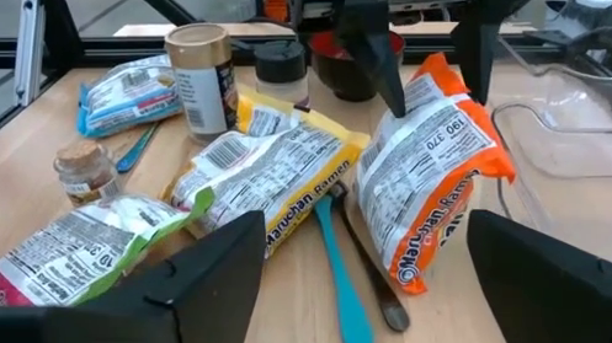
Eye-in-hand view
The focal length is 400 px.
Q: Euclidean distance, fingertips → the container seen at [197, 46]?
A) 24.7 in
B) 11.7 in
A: B
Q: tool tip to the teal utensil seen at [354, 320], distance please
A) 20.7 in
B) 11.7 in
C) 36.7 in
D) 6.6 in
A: D
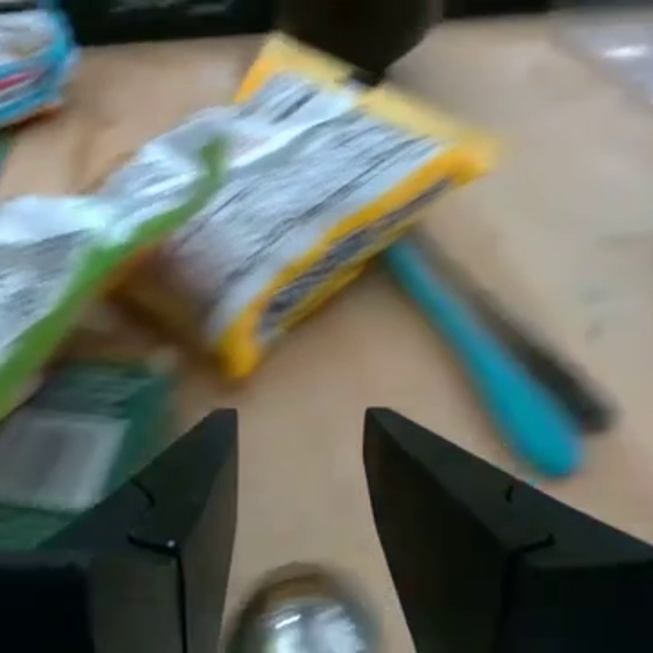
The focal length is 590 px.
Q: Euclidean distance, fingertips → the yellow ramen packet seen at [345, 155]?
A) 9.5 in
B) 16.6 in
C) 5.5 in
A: C
